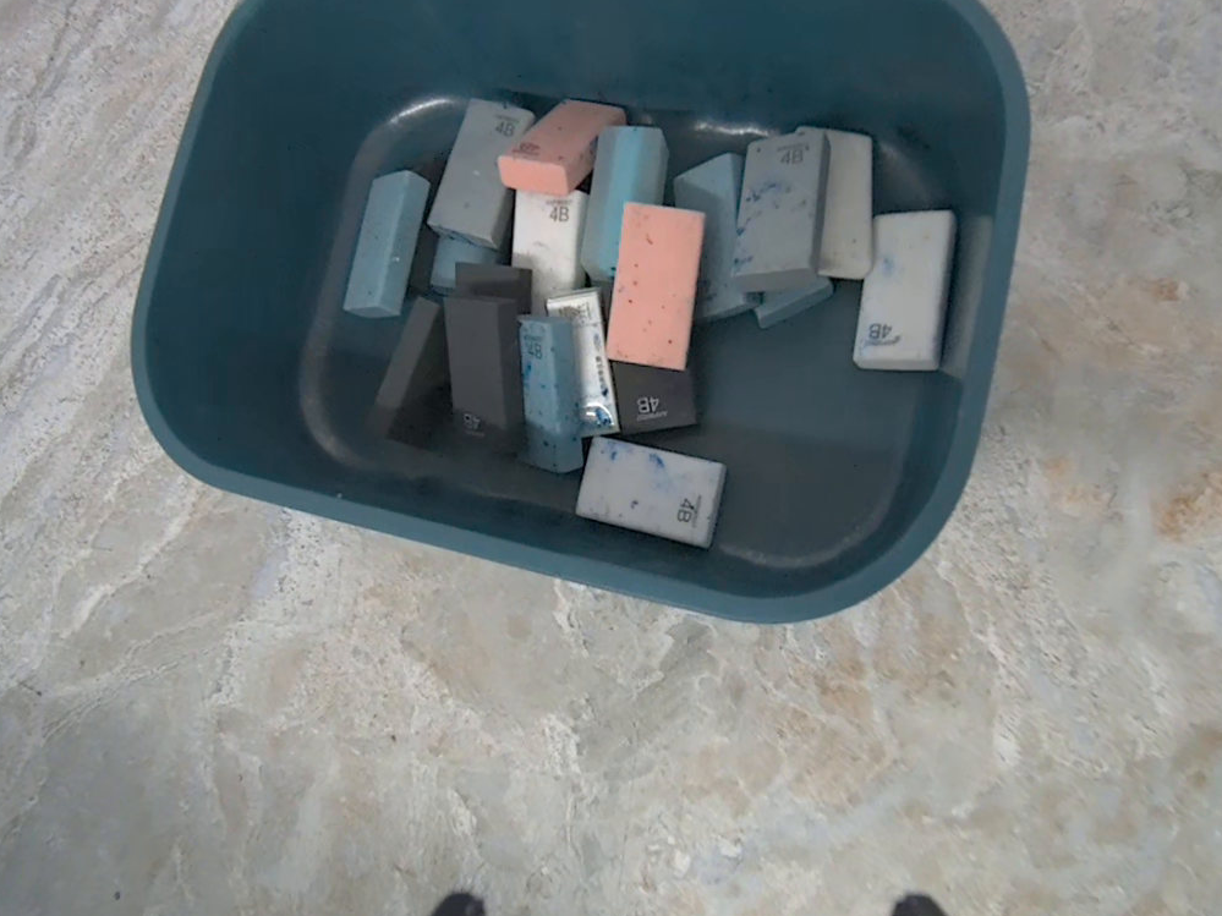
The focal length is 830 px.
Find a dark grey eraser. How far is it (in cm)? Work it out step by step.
Position in the image: (481, 317)
Opposite edges: (482, 445), (485, 296)
Span in the image = √((485 - 482)² + (445 - 296)²) = 149 px
Physical span ≈ 4.4 cm
Distance = focal length · physical span / span in the image = 830 · 4.4 / 149 = 24.5 cm
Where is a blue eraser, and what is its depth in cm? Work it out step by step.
Position in the image: (399, 195)
Opposite edges: (370, 315), (403, 171)
Span in the image = √((403 - 370)² + (315 - 171)²) = 148 px
Physical span ≈ 4.7 cm
Distance = focal length · physical span / span in the image = 830 · 4.7 / 148 = 26.4 cm
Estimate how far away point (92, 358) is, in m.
0.332
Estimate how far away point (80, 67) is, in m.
0.359
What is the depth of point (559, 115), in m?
0.279
